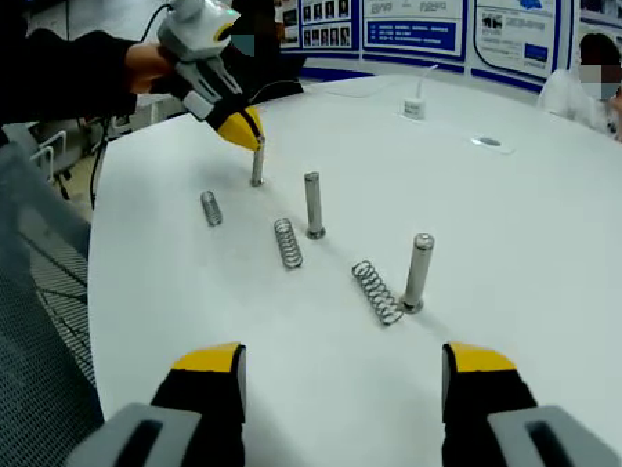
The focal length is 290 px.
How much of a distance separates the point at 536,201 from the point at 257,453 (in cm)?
36.3

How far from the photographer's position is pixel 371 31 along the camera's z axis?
7.524ft

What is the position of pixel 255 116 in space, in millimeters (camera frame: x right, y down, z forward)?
(-68, -134, 316)

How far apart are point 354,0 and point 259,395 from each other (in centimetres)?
324.5

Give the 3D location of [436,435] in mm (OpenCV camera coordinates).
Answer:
(59, 106, 112)

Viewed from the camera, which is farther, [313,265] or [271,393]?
[313,265]

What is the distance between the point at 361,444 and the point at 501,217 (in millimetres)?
248

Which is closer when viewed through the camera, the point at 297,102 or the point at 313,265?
the point at 313,265

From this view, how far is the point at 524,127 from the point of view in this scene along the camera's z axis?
50.2 cm

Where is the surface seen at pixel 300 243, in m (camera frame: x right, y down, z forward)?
(-0.009, 0.009, 0.248)

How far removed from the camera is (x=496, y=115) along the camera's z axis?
577mm

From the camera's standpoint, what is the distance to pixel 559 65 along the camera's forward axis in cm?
112.8

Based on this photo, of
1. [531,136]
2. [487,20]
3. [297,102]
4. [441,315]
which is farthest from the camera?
[487,20]

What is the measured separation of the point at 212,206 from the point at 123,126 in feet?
12.013

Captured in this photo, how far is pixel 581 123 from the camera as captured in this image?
2.297 feet

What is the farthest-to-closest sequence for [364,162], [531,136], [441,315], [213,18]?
[531,136] > [364,162] > [213,18] > [441,315]

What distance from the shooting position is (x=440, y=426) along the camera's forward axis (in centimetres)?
11.6

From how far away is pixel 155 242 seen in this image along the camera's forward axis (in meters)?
0.262

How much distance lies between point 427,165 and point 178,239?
31.1 centimetres

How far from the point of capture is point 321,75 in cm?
318.2

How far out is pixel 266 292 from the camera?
206 millimetres

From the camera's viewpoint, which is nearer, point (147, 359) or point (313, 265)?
point (147, 359)

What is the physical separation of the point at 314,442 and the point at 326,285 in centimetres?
11.2
